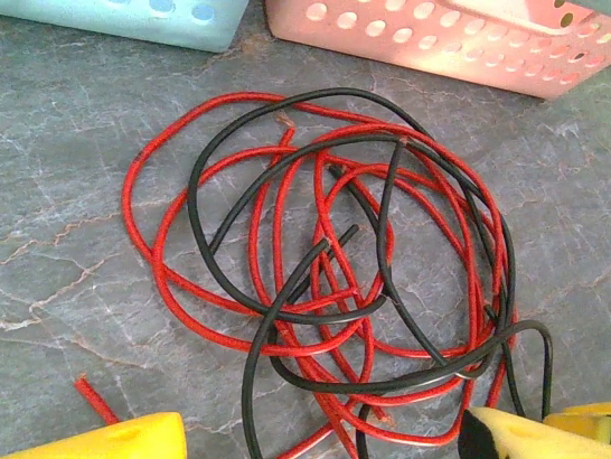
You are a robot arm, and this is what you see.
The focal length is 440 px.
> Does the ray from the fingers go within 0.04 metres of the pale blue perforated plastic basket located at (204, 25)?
No.
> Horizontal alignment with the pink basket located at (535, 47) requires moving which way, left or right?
right
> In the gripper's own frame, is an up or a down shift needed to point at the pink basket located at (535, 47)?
up
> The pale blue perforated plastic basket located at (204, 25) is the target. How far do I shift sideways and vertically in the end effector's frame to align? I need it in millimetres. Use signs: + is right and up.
[-45, 83]
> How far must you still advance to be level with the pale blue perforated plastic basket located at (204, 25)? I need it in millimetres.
119
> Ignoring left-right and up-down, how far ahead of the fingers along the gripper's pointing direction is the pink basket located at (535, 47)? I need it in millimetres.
181
